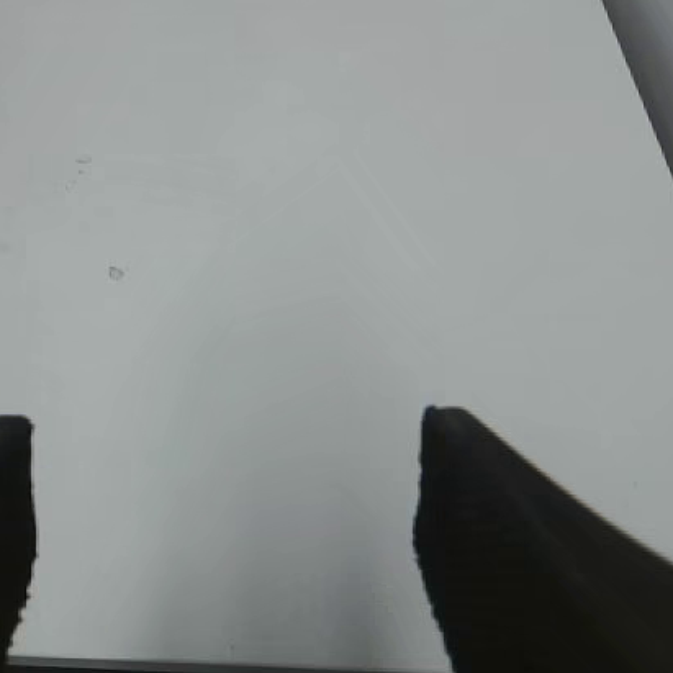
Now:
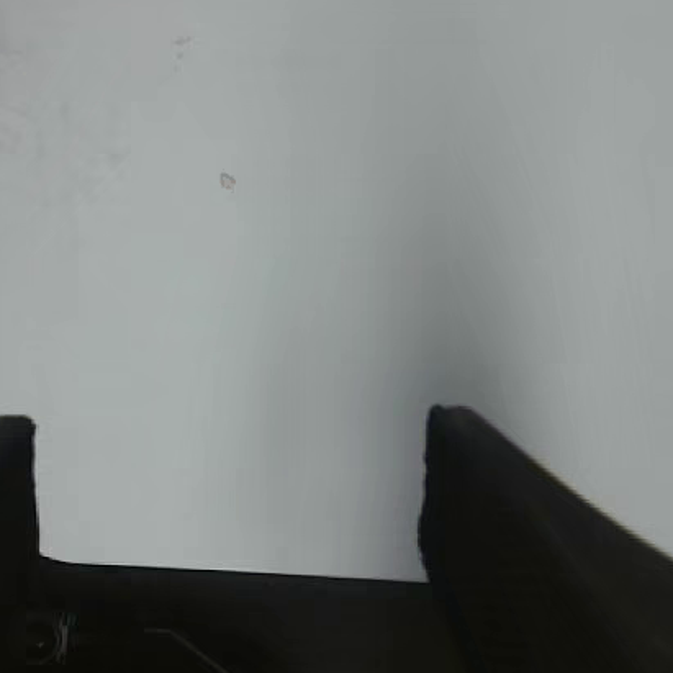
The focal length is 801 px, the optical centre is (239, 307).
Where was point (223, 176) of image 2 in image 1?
[112, 268]
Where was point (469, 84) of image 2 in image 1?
[340, 209]
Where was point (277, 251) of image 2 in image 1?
[162, 334]
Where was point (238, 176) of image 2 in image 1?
[128, 268]
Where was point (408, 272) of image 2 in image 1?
[289, 357]
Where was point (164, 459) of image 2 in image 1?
hidden
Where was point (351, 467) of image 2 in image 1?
[230, 541]
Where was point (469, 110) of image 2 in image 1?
[341, 229]
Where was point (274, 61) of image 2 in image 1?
[167, 181]
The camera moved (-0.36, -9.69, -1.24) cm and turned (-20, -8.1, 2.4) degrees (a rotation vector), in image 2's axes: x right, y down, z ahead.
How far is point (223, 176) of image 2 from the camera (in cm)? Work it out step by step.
In image 1: (112, 268)
Lens distortion: small
Corrected for the turn = (112, 268) rotated by (20, 8.1, -2.4) degrees = (214, -24)
Disparity in y = -24 - 176 = -200 px
Pixels from centre = -24 - 307 = -331 px
Depth = (focal length * move down - pixels from centre * move ahead) / disparity = (801 * (-9.69) - (-331) * (-1.24)) / (-200) = (-7761.69 - 410.44) / (-200) = -8172.13 / (-200) = 40.9 cm
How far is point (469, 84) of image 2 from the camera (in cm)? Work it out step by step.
In image 1: (340, 209)
Lens distortion: small
Corrected for the turn = (340, 209) rotated by (20, 8.1, -2.4) degrees = (467, -117)
Disparity in y = -117 - 84 = -201 px
Pixels from centre = -117 - 307 = -424 px
Depth = (focal length * move down - pixels from centre * move ahead) / disparity = (801 * (-9.69) - (-424) * (-1.24)) / (-201) = (-7761.69 - 525.76) / (-201) = -8287.45 / (-201) = 41.2 cm
